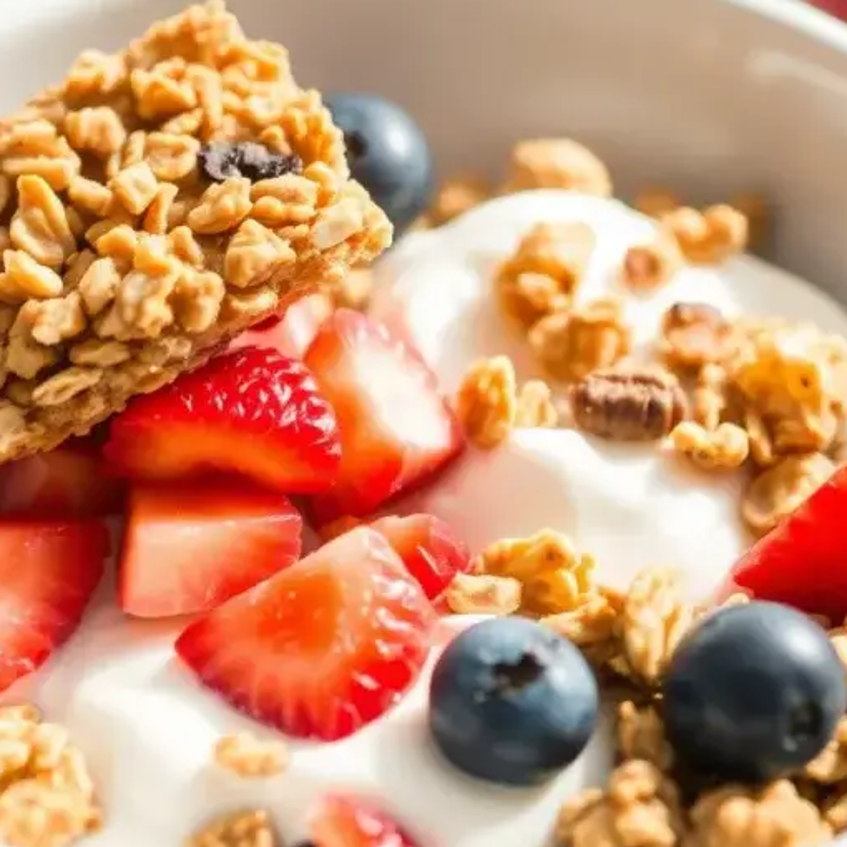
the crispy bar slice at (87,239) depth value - 0.314 metres.
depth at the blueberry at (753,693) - 0.286 metres.
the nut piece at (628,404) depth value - 0.322 metres.
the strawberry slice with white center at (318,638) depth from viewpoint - 0.297 metres.
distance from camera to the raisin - 0.316 metres.
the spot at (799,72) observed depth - 0.345 metres.
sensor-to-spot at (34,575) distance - 0.310 metres.
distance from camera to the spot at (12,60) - 0.349 metres.
